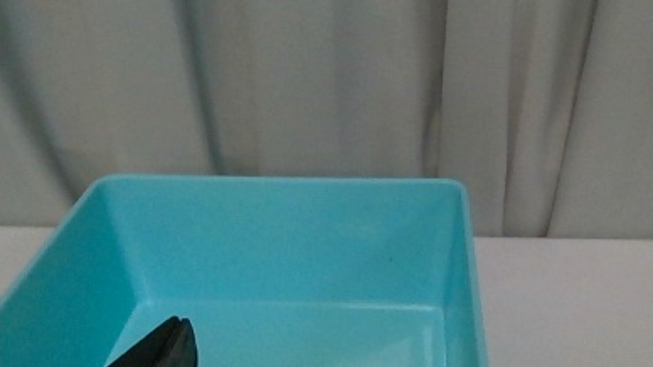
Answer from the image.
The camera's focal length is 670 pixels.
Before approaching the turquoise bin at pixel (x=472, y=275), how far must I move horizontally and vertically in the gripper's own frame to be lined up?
The gripper should go 3.1 centimetres right and 14.8 centimetres down.
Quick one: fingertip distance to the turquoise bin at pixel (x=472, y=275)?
Estimated at 25.1 centimetres.
